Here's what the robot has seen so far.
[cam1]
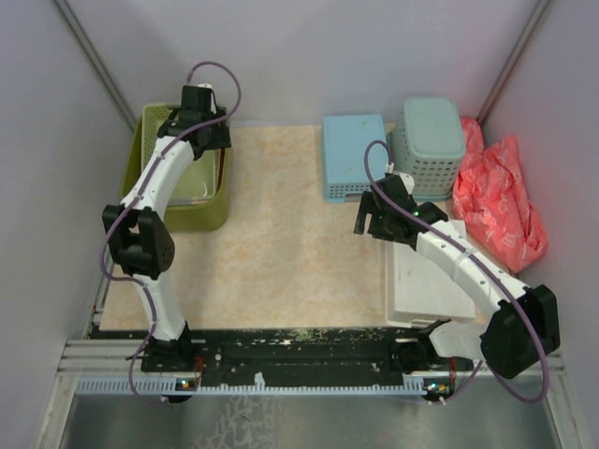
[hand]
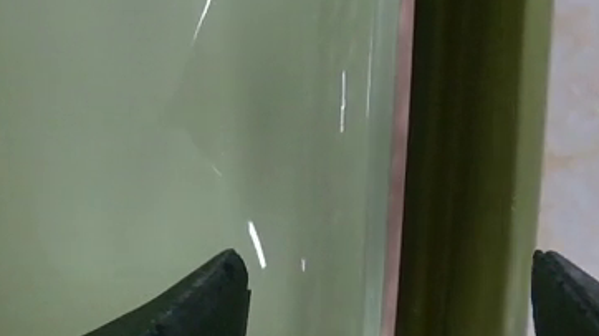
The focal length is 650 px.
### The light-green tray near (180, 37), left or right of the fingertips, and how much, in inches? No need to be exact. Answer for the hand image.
left by 3in

